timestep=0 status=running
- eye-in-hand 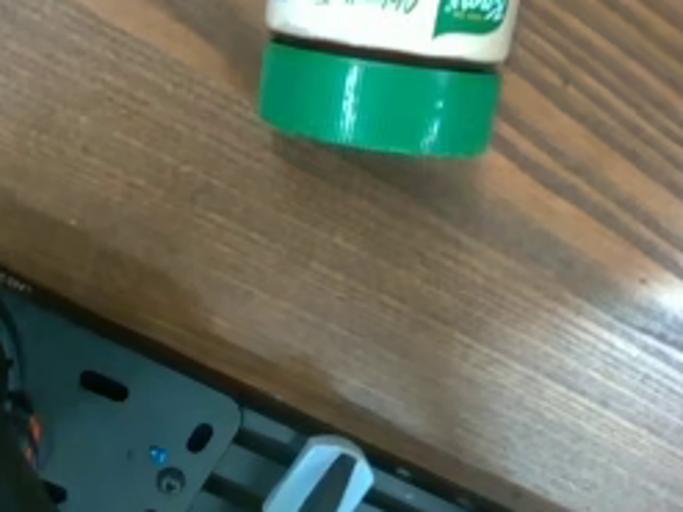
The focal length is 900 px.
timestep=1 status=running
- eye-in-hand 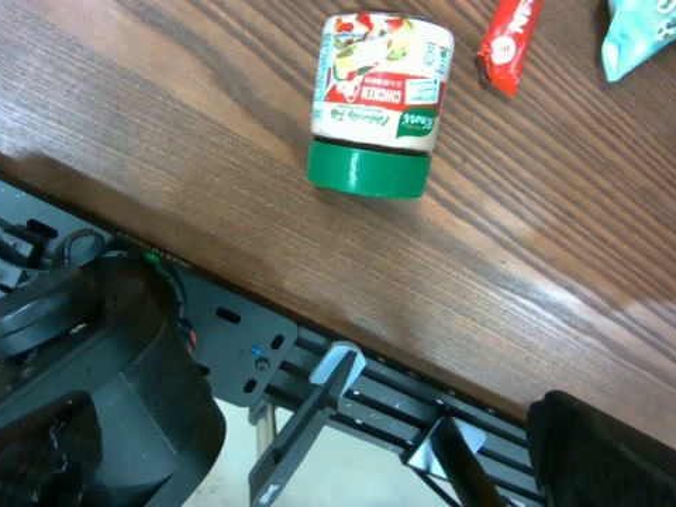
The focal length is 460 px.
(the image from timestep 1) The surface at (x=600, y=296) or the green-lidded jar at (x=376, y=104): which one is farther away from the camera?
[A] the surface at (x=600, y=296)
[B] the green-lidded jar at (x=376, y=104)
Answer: [A]
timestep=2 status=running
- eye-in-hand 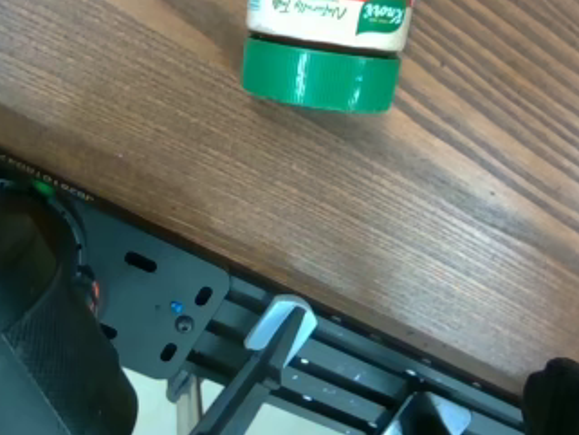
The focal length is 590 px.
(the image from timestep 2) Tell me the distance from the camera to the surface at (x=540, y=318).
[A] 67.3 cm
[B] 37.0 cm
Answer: [B]
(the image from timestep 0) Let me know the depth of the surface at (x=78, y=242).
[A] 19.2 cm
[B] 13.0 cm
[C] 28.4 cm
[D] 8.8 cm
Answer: [C]
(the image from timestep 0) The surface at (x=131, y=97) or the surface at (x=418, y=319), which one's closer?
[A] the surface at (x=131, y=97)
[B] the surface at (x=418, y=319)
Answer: [A]
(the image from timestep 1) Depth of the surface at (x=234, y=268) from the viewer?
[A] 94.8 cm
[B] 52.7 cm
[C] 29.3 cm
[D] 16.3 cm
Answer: [C]
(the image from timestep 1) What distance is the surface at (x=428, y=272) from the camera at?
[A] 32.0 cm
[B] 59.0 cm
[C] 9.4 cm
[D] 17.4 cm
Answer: [A]
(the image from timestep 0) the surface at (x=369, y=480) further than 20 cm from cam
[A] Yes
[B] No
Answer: [A]
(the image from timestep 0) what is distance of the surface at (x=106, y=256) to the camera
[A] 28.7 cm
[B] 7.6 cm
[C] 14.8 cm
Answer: [A]
